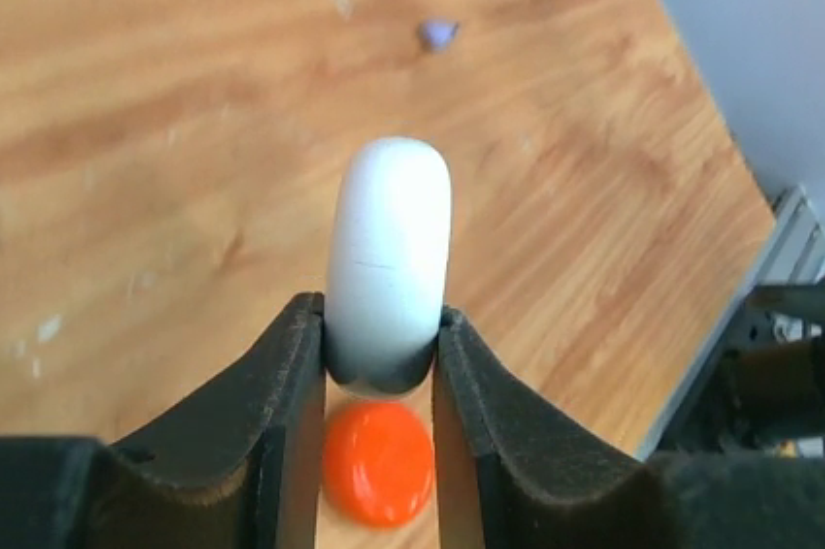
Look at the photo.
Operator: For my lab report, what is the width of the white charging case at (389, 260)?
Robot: ~1.9 cm
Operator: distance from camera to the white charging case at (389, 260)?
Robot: ~12.2 cm
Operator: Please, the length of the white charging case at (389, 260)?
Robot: ~4.5 cm
